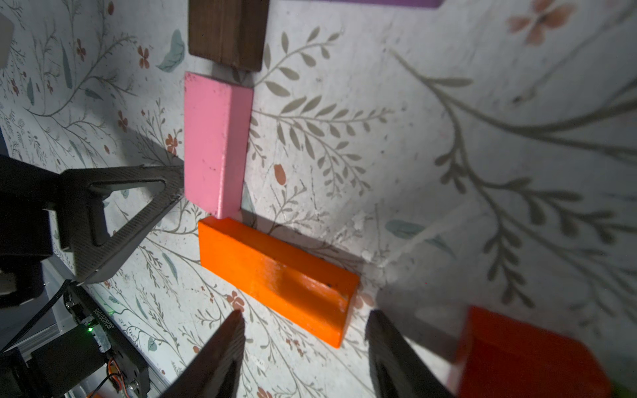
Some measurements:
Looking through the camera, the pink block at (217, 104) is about 0.095 m away.
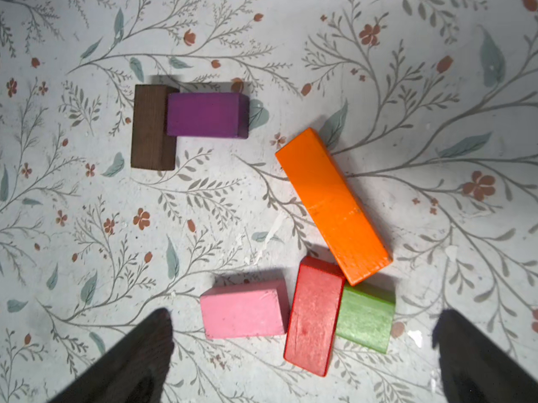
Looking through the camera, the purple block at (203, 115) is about 0.201 m away.
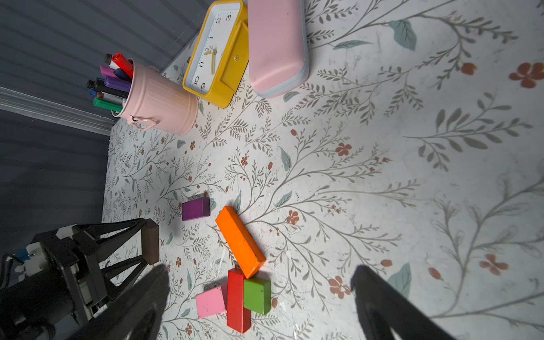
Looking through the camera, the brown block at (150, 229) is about 0.275 m away.
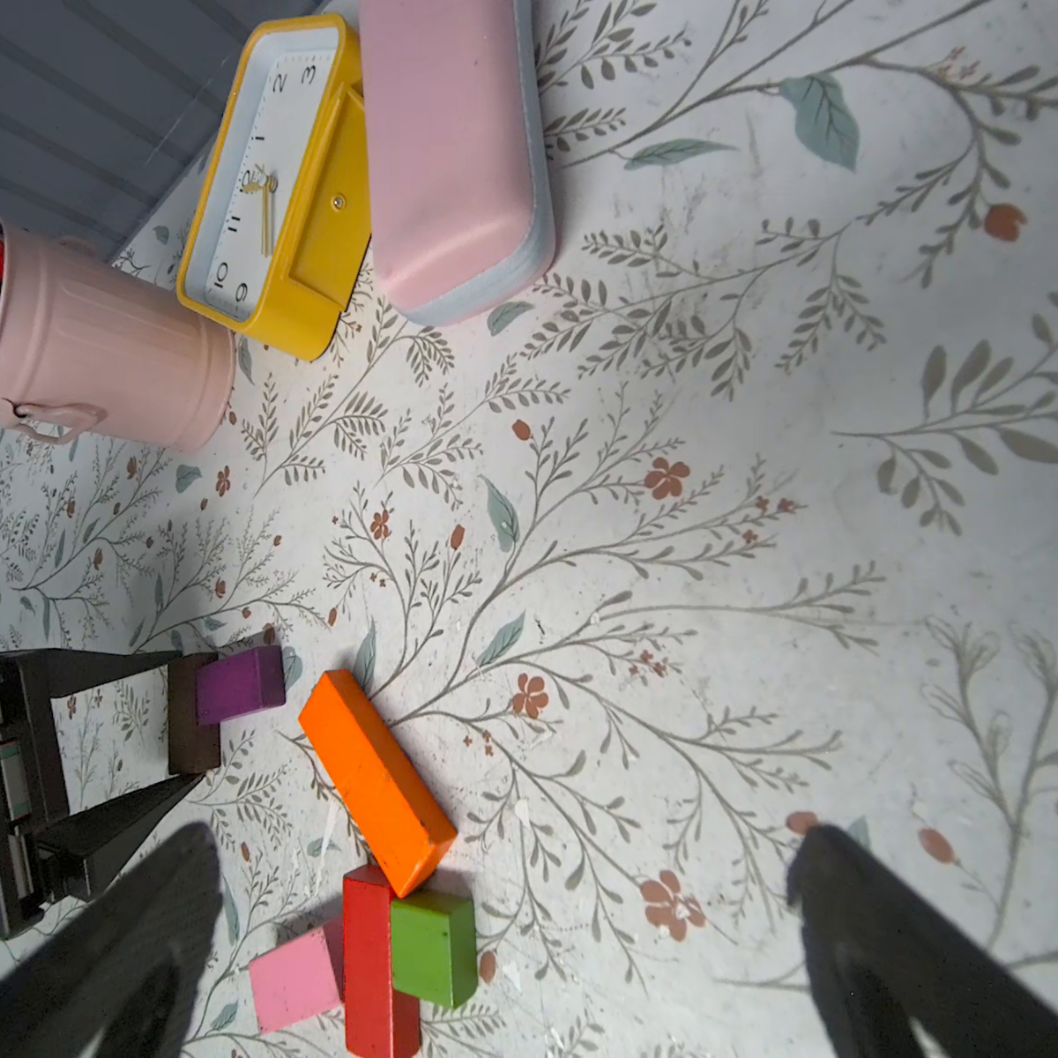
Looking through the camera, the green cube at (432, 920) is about 0.220 m away.
